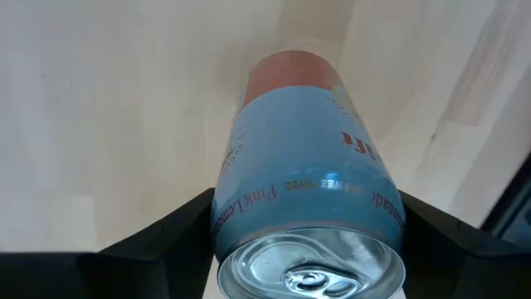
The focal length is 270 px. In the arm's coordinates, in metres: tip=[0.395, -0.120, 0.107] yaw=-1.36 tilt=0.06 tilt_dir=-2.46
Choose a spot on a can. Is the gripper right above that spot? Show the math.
Can: at (309, 215)
Going straight down, the gripper lands at: (292, 199)
Offset right in the picture: about 0.000 m
Offset up in the picture: about 0.019 m, after correcting for the viewing angle (in raw pixels, the point is below the landing spot)
Picture right, in the arm's axes = (cos(yaw), sin(yaw)) = (cos(-1.36), sin(-1.36)) = (0.209, -0.978)
Picture up, in the arm's axes = (-sin(yaw), cos(yaw)) = (0.978, 0.209)
Move = offset right * picture right + offset up * picture up = 0.000 * (0.209, -0.978) + 0.019 * (0.978, 0.209) = (0.019, 0.004) m
New position = tip + move = (0.395, -0.120) + (0.019, 0.004) = (0.414, -0.116) m
Distance to move = sqrt(0.019^2 + 0.004^2) = 0.019 m
Lined up (within 0.02 m)? 0.019 < 0.02, so yes
